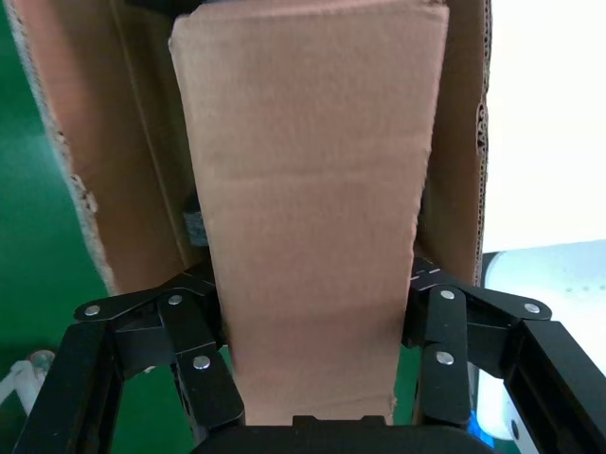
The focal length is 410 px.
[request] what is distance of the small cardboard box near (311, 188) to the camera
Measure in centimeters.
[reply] Approx. 10.7 cm.
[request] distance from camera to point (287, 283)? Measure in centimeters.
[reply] Approx. 12.0 cm.
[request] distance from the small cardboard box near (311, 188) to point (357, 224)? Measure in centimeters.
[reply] Approx. 1.6 cm.
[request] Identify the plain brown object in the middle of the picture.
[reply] It is a piece of brown cardboard, possibly a box or a box flap.
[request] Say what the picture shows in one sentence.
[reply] A black gripper is positioned around a brown cardboard piece in front of an open cardboard box, with a green surface around it.
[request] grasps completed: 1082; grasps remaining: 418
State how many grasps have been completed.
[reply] 1082 grasps
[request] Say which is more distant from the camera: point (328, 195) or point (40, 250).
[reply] Point (40, 250).
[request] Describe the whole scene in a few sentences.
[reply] A black two-jaw gripper reaches in from the bottom of the view, with a plain brown cardboard piece between its jaws. Behind it is an open cardboard box with rough, corrugated edges. The surface on the left is green, while the right side is bright white with a pale object below.
